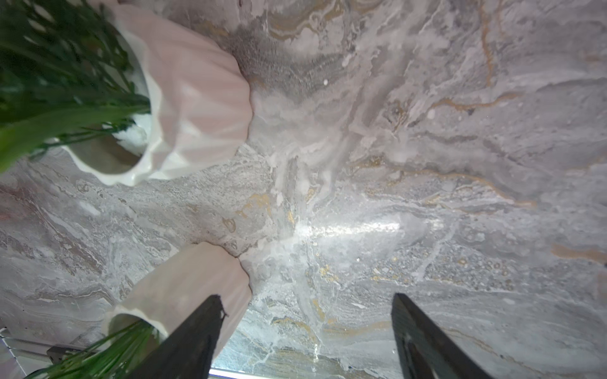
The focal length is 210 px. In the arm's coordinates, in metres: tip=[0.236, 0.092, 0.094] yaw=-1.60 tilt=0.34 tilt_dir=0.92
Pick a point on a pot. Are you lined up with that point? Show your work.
Pot: at (194, 84)
Where the gripper would land: (334, 223)
Error right in the image ≈ -0.068 m
Error up in the image ≈ 0.092 m
Image right, in the arm's axes = (cos(yaw), sin(yaw)) = (cos(-1.60), sin(-1.60)) = (-0.029, -1.000)
Image up, in the arm's axes = (-sin(yaw), cos(yaw)) = (1.000, -0.029)
Move = error right × image right + error up × image up = -0.068 × (-0.029, -1.000) + 0.092 × (1.000, -0.029) = (0.094, 0.065) m
Goal = tip + move = (0.236, 0.092) + (0.094, 0.065) = (0.330, 0.157) m
Distance to move = √(0.094² + 0.065²) = 0.114 m
Lined up (within 0.02 m)? 0.114 ≥ 0.02, so no
